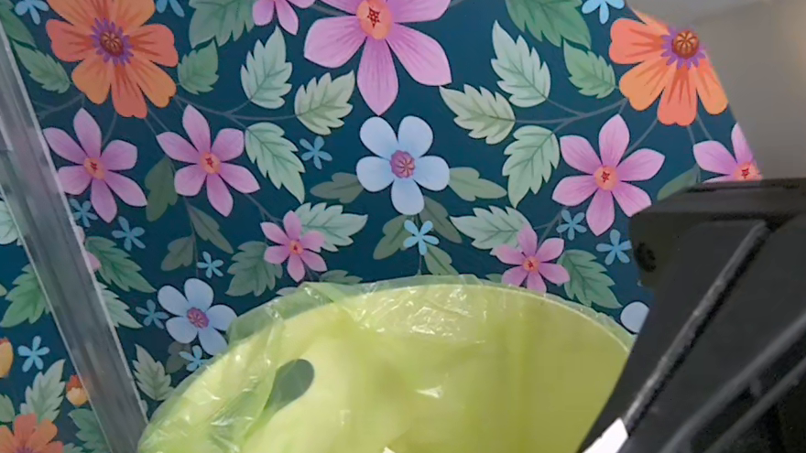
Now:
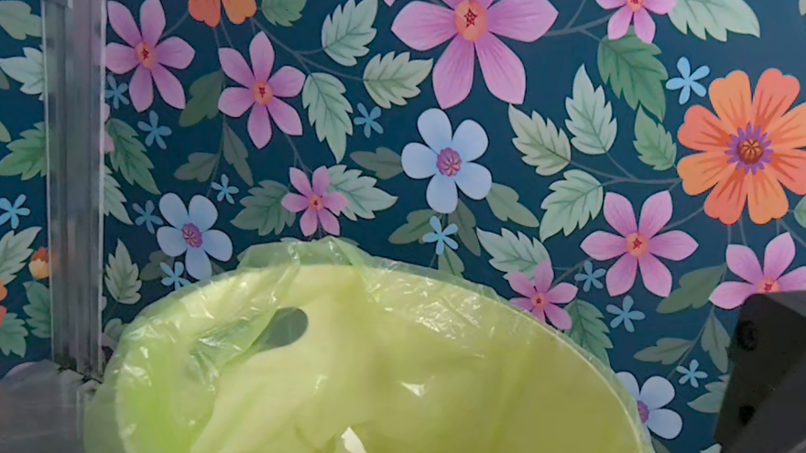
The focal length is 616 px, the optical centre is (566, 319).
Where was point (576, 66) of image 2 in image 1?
[490, 25]
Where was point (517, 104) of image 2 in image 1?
[446, 84]
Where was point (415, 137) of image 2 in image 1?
[363, 152]
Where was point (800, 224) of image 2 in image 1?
hidden
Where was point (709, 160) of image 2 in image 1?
[648, 69]
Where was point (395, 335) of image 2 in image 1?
[396, 351]
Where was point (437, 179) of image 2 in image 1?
[397, 184]
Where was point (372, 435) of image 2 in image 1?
[409, 446]
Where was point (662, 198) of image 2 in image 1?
[615, 123]
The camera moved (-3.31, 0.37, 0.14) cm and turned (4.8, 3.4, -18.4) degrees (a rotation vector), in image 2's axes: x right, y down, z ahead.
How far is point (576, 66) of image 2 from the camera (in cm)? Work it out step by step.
In image 1: (490, 25)
Lens distortion: small, but non-square pixels can throw off triangulation
Depth by eye: about 51.6 cm
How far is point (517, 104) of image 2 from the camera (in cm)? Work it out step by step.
In image 1: (446, 84)
Lens distortion: small, but non-square pixels can throw off triangulation
Depth by eye: about 53.6 cm
